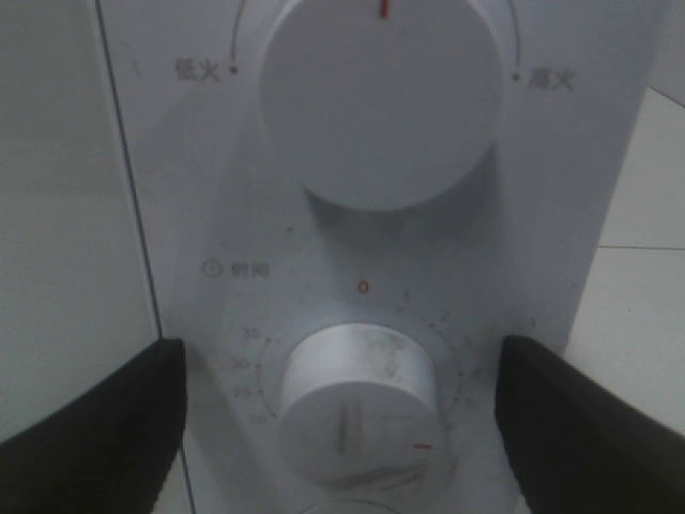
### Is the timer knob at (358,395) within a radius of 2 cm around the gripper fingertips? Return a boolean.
True

